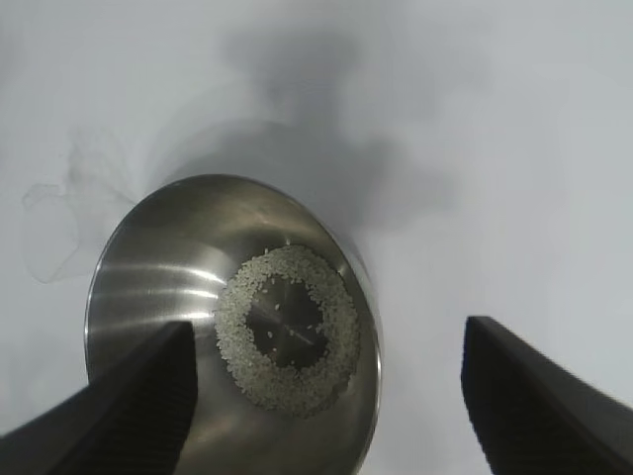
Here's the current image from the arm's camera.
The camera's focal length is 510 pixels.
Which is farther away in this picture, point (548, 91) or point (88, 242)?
Probably point (88, 242).
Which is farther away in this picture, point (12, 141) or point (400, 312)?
Probably point (12, 141).
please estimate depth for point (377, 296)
Looks like 35.4 cm.
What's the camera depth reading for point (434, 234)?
The depth is 34.2 cm.
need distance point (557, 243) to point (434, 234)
It comes to 7.4 cm.
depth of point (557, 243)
Depth: 31.4 cm.
